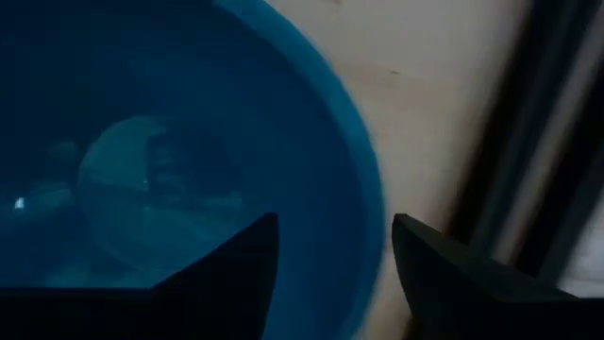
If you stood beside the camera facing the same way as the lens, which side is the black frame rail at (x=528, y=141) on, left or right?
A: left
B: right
B
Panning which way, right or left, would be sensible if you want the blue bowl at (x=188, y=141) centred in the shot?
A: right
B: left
B
